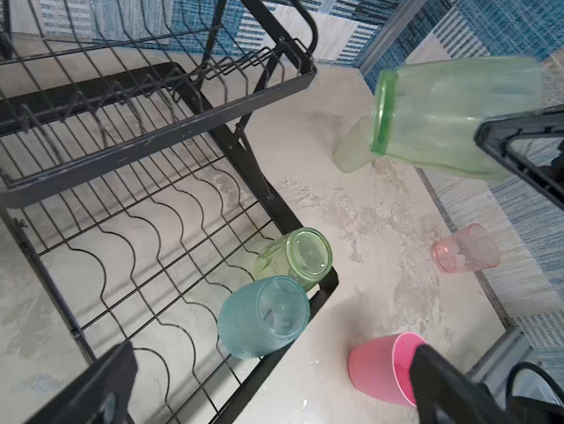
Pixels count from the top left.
Is the rack @ x=109, y=219 located on the left relative to the gripper in this image? Return a boolean.
true

left/right distance from the fingertips to the teal cup @ x=267, y=312
left 0.002 metres

Measure the sideways offset of the solid pink cup @ x=381, y=358 from the jaws.
right 0.144 metres

What distance along the pointing axis separates the jaws from the teal cup @ x=267, y=312?
about 0.140 metres

